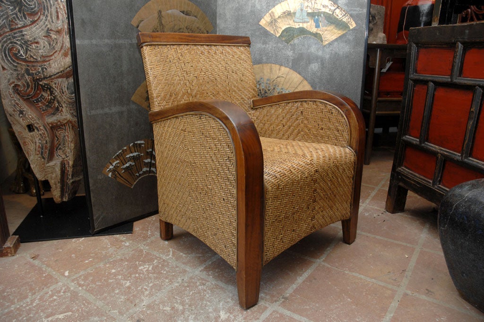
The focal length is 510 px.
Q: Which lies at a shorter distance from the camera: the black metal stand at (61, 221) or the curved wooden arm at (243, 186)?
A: The curved wooden arm.
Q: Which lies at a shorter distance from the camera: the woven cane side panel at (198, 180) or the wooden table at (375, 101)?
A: The woven cane side panel.
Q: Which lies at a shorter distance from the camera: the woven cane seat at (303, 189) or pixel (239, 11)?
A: The woven cane seat at (303, 189).
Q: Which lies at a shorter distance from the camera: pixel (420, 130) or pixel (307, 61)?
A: Pixel (420, 130).
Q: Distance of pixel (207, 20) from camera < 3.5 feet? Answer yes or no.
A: no
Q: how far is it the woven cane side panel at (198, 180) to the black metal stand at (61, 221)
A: About 2.8 feet apart.
